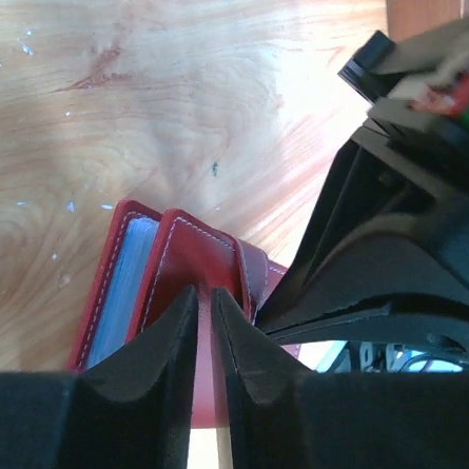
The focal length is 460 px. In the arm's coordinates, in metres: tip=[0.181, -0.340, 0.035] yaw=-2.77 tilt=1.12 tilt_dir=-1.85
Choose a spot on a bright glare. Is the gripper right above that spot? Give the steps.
Bright glare: at (308, 94)
Going straight down, the gripper lands at: (201, 291)
Error right in the image ≈ 0.121 m
Error up in the image ≈ 0.090 m
Image right, in the arm's axes = (cos(yaw), sin(yaw)) = (cos(-2.77), sin(-2.77)) = (-0.932, -0.363)
Image up, in the arm's axes = (-sin(yaw), cos(yaw)) = (0.363, -0.932)
Move = error right × image right + error up × image up = 0.121 × (-0.932, -0.363) + 0.090 × (0.363, -0.932) = (-0.080, -0.128) m
Goal = tip + move = (0.181, -0.340) + (-0.080, -0.128) = (0.101, -0.468) m
Length of the move = √((-0.080)² + (-0.128)²) = 0.151 m
Lined up (within 0.02 m)? 0.151 ≥ 0.02, so no
